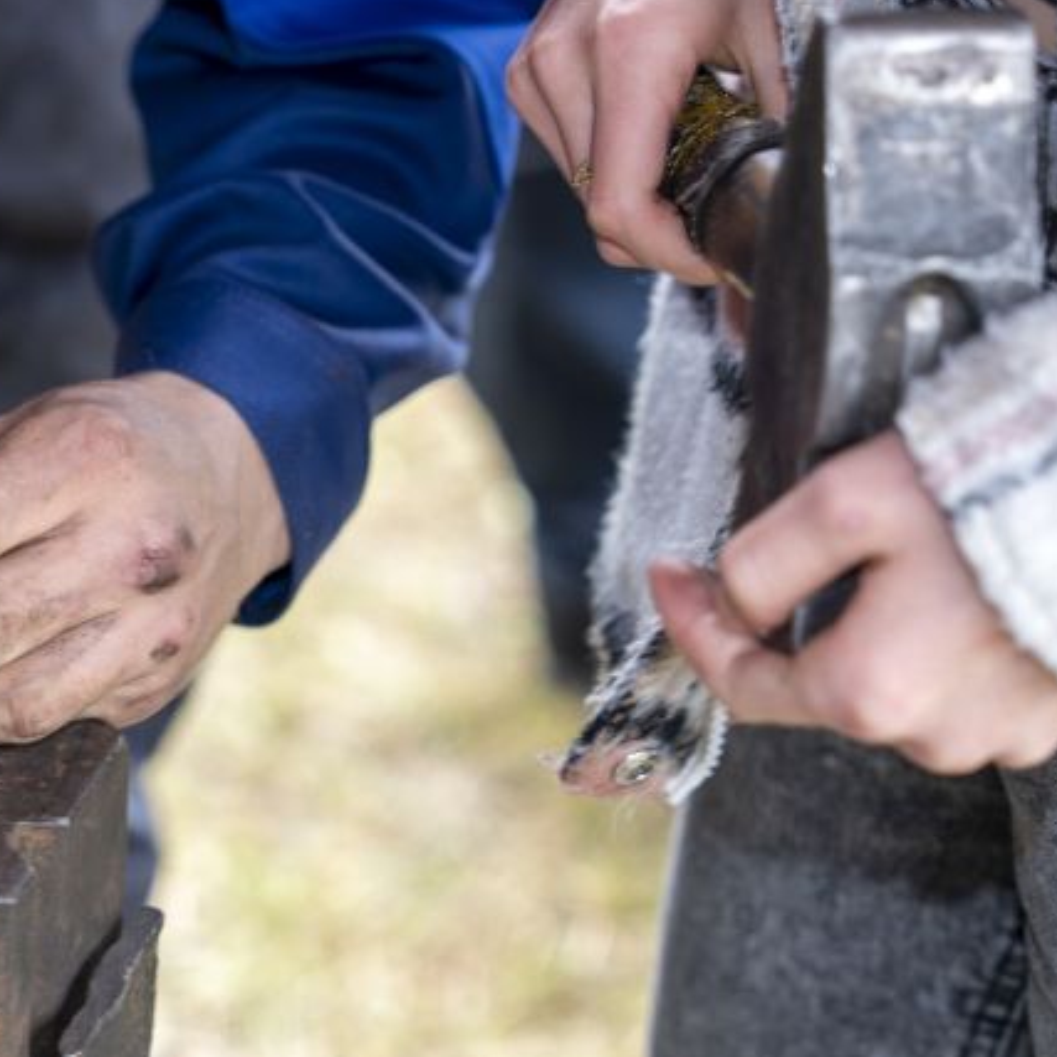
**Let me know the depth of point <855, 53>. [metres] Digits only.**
0.780

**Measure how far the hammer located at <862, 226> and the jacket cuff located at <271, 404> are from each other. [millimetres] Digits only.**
281

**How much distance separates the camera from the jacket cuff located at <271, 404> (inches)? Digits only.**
41.1

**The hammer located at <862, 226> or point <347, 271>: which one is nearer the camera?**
hammer located at <862, 226>

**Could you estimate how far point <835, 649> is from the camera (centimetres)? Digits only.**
78.1

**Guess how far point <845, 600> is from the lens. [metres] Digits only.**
0.794

